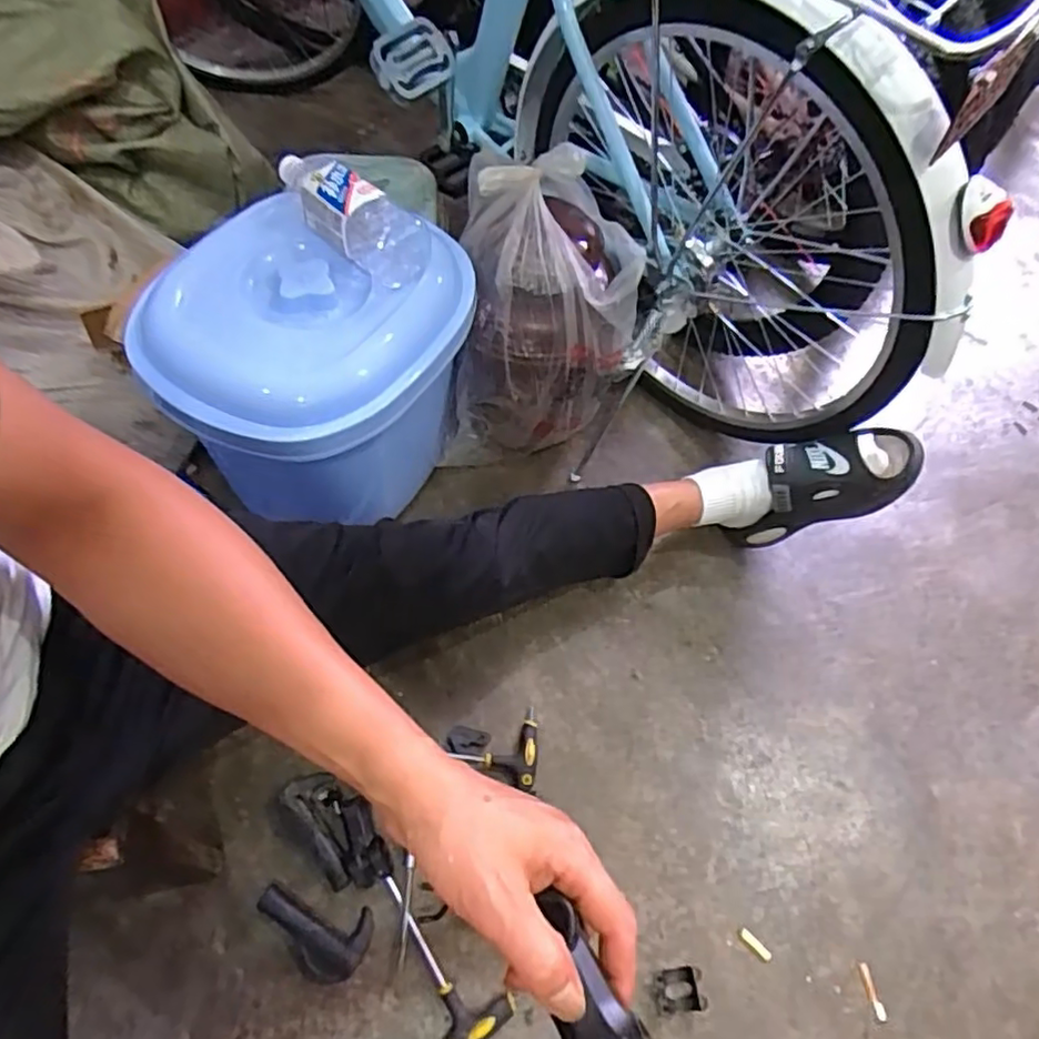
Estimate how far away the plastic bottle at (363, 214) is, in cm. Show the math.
Edge pixels: (279, 162), (424, 271)
Real size ≈ 19.8 cm
Size in pixels = √((424 - 279)² + (271 - 162)²) = 181 px
Focal length ≈ 700 px
Distance from the camera = focal length × real size / size in pixels = 700 × 19.8 / 181 = 76.6 cm
